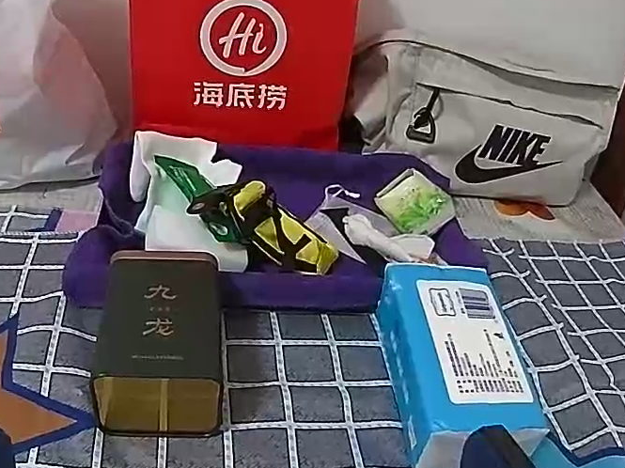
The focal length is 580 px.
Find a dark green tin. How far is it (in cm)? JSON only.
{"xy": [159, 342], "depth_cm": 35.2}
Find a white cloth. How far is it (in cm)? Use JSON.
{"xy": [168, 195], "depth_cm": 51.6}
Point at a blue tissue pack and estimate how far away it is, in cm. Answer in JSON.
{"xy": [464, 361], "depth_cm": 36.5}
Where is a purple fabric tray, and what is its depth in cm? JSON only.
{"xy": [295, 289], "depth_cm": 45.4}
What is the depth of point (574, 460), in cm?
36.5
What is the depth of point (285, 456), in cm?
36.7
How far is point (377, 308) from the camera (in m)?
0.470
